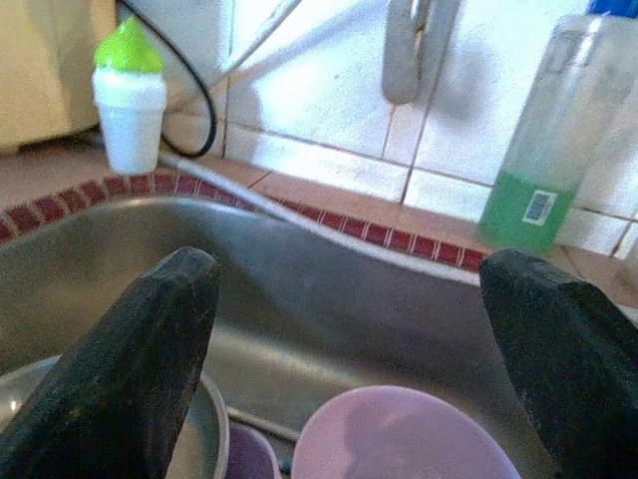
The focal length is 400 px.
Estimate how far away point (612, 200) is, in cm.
33.8
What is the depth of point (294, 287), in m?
0.344
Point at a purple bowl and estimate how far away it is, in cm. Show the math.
Position in the image: (399, 433)
Endpoints: (301, 432), (485, 432)
Size in pixels = 485 - 301 = 184 px
Physical size ~ 13.3 cm
Distance = focal length * physical size / size in pixels = 400 * 13.3 / 184 = 28.9 cm
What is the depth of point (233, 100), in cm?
39.0
